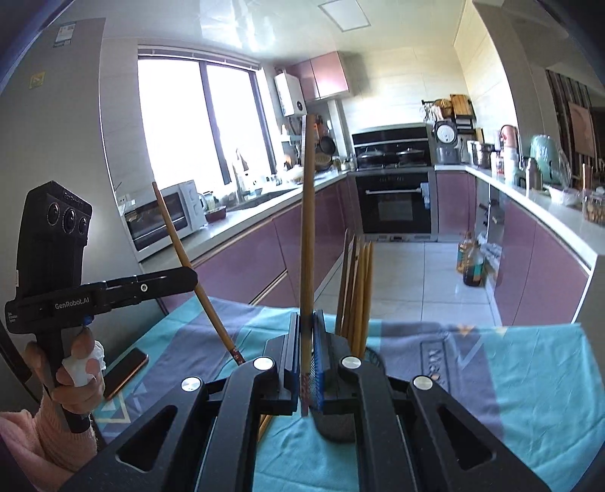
Input: Point to a phone, then give the depth in mm.
Output: <125, 369>, 346 mm
Input: Quick sanity check: pixel <312, 66> more than 1100 mm out from the camera? Write 1 for yes and 0 for no.
Output: 1
